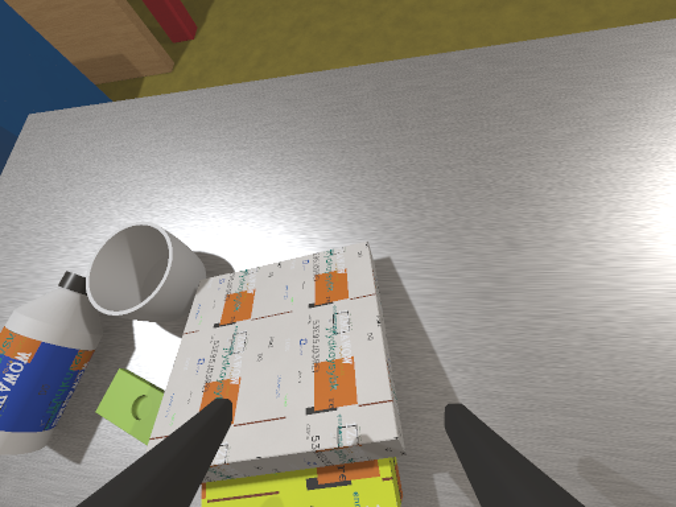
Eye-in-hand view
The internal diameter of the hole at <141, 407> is 0.018 m.
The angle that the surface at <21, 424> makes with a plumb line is 22°.
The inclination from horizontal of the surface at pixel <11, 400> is 44°.
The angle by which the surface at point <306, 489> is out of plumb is 90°.
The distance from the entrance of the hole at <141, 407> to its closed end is 0.004 m.
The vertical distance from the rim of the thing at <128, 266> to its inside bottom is 0.051 m.
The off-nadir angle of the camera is 25°.
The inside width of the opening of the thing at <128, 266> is 0.069 m.
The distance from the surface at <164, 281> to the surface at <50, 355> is 0.103 m.
